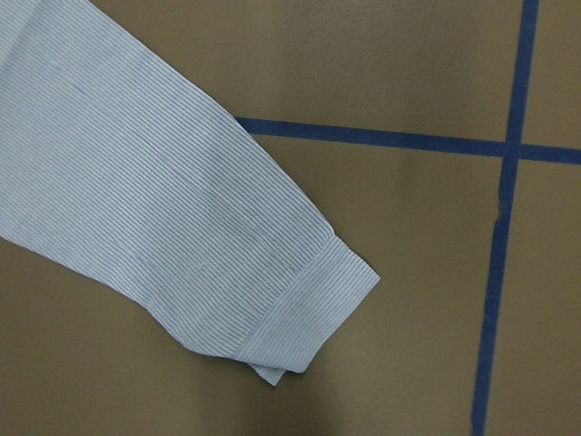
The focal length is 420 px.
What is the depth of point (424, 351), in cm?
28.1
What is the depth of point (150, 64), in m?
0.282
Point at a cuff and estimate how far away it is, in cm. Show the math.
Pixel: (331, 286)
Edge pixels: (265, 365), (356, 255)
Size in pixels = √((356 - 265)² + (365 - 255)²) = 143 px
Real size ≈ 9.4 cm
Distance from the camera = focal length × real size / size in pixels = 420 × 9.4 / 143 = 27.6 cm
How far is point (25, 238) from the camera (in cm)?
29.4
